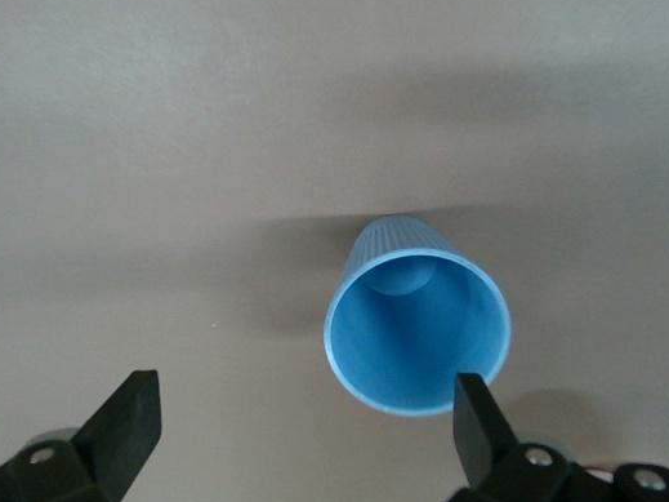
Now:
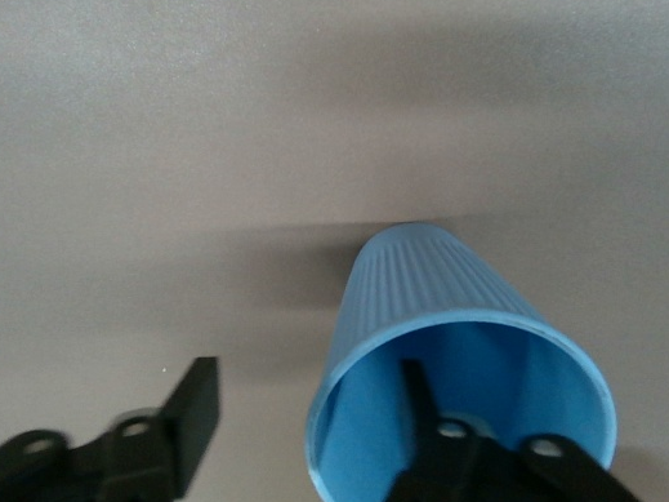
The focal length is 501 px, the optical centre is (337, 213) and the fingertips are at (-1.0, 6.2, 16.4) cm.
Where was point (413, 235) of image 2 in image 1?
[396, 221]
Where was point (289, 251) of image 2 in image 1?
[307, 235]
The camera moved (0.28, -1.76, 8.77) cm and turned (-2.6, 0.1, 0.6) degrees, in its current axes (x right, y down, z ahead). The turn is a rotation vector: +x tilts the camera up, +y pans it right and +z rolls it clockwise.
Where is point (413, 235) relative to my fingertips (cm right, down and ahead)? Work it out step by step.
Match in image 1: (396, 221)
Lens distortion: small
With the camera's turn undone = (396, 221) rotated by (2.6, -0.1, -0.6) degrees = (395, 198)
Disparity in y = 198 - 235 = -37 px
Pixels from centre = 198 - 213 = -15 px
Depth = (focal length * move down - pixels from centre * move ahead) / disparity = (501 * (-1.76) - (-15) * 8.77) / (-37) = (-881.76 - (-131.55)) / (-37) = -750.21 / (-37) = 20.3 cm
Right of the camera = (x - centre x) * depth / focal length = (413 - 337) * 20.3 / 501 = 3.1 cm
Down from the camera = (y - centre y) * depth / focal length = (235 - 213) * 20.3 / 501 = 0.9 cm
Offset = (right, down, depth) - fingertips = (3.1, 0.9, 20.3) - (-1.0, 6.2, 16.4) = (4.1, -5.3, 3.9) cm
Is that point where the fingertips would close? no
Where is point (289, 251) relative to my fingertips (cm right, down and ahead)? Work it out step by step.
Match in image 1: (307, 235)
Lens distortion: small
With the camera's turn undone = (307, 235) rotated by (2.6, -0.1, -0.6) degrees = (306, 213)
Disparity in y = 213 - 251 = -38 px
Pixels from centre = 213 - 213 = 0 px
Depth = (focal length * move down - pixels from centre * move ahead) / disparity = (501 * (-1.76) - 0 * 8.77) / (-38) = (-881.76 - 0) / (-38) = -881.76 / (-38) = 23.2 cm
Right of the camera = (x - centre x) * depth / focal length = (289 - 337) * 23.2 / 501 = -2.2 cm
Down from the camera = (y - centre y) * depth / focal length = (251 - 213) * 23.2 / 501 = 1.8 cm
Offset = (right, down, depth) - fingertips = (-2.2, 1.8, 23.2) - (-1.0, 6.2, 16.4) = (-1.2, -4.4, 6.8) cm
Is that point where the fingertips would close? no
